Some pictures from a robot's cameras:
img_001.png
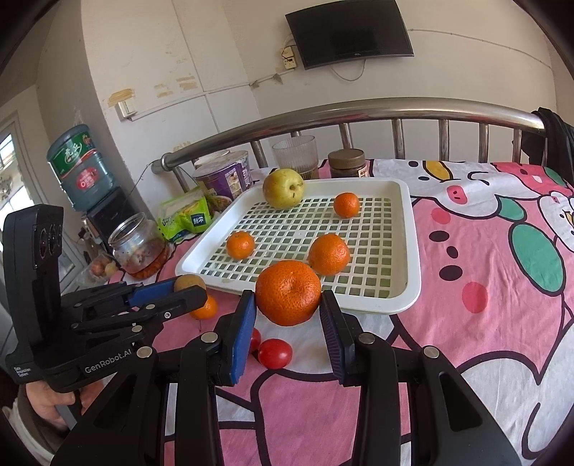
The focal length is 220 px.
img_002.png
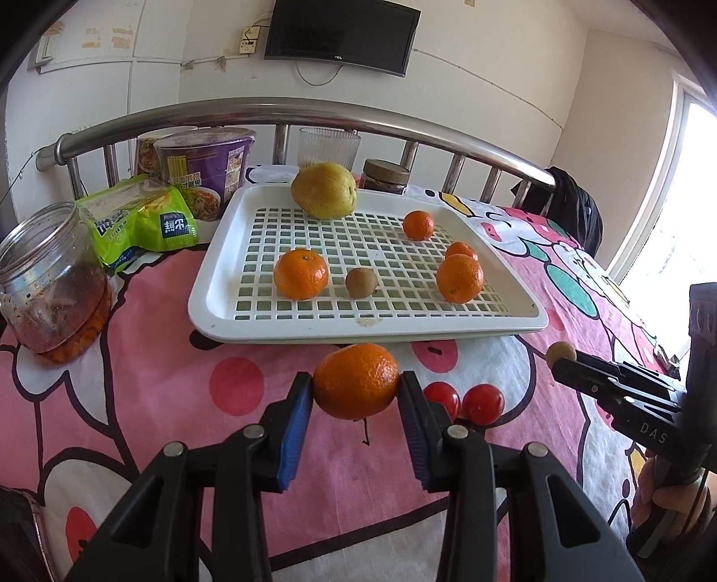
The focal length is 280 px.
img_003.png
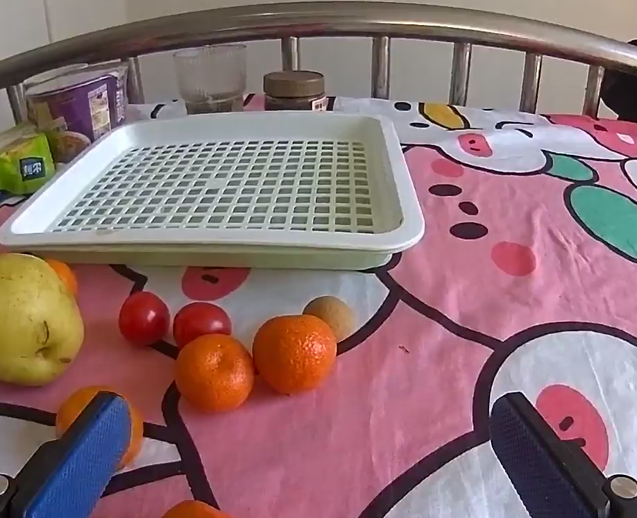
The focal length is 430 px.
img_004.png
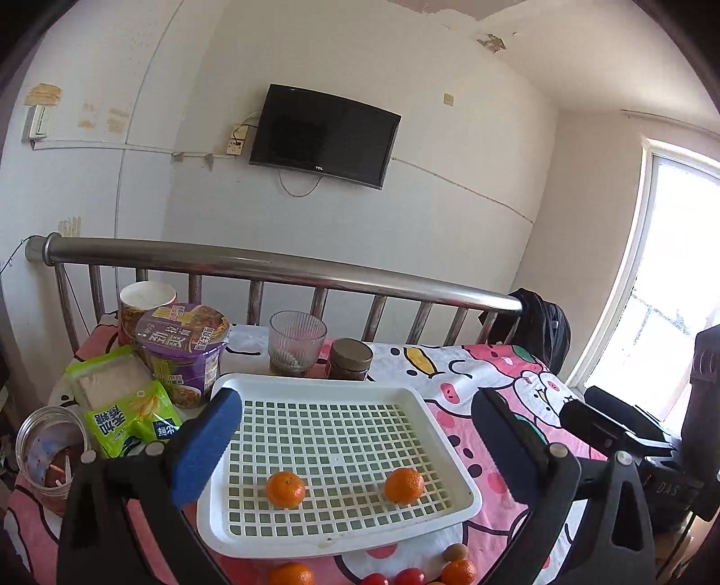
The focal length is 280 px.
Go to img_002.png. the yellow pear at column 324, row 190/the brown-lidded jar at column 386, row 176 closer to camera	yellow pear
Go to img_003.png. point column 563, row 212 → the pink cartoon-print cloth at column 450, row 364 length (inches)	8.8
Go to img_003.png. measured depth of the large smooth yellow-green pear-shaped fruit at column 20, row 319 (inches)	6.4
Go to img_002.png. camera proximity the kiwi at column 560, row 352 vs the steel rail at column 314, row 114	kiwi
